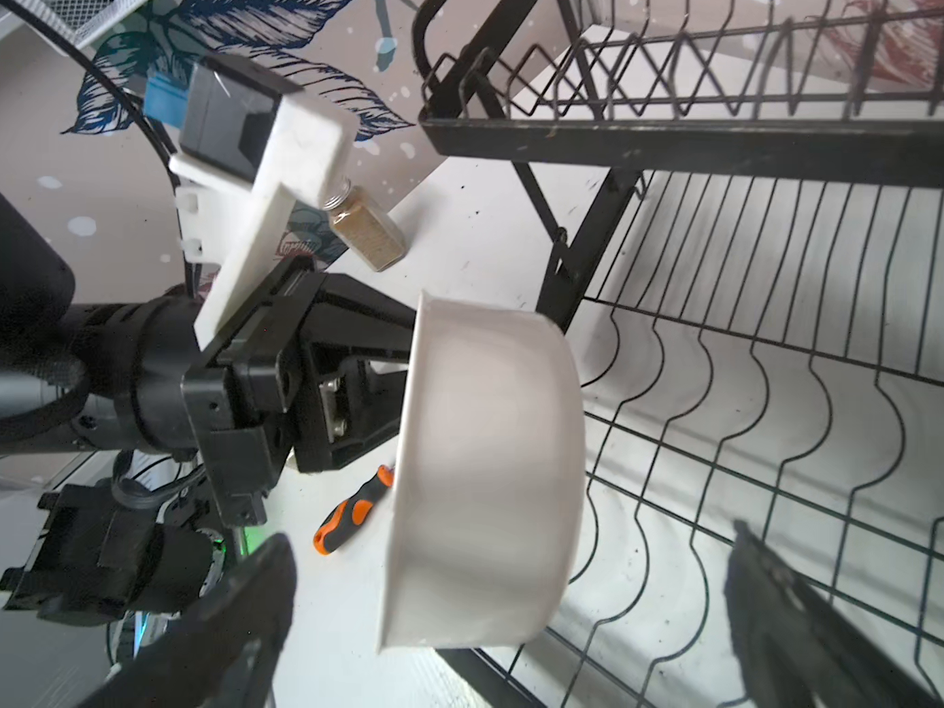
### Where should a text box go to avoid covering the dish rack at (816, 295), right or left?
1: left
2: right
1

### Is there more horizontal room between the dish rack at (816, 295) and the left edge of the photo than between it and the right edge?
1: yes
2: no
1

